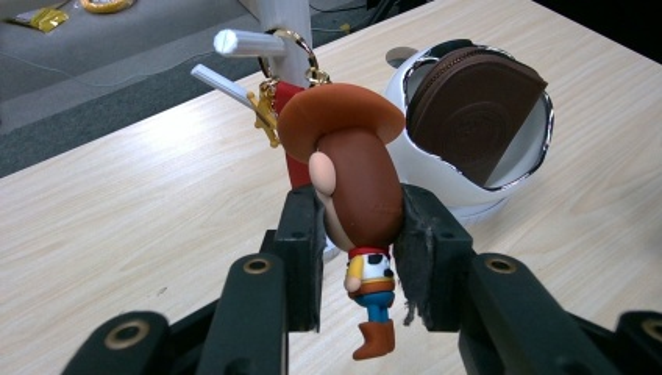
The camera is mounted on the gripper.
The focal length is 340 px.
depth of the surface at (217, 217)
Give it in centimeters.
It's 31.0 centimeters away.

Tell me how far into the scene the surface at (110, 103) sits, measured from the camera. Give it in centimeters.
I'd estimate 143.0 centimeters.

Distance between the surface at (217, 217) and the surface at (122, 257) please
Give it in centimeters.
Straight line: 8.6 centimeters.

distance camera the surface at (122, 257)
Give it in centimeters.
The surface at (122, 257) sits about 29.2 centimeters away.

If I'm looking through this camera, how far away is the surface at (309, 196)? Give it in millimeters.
The surface at (309, 196) sits about 98 millimeters away.

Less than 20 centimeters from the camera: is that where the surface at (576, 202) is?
No

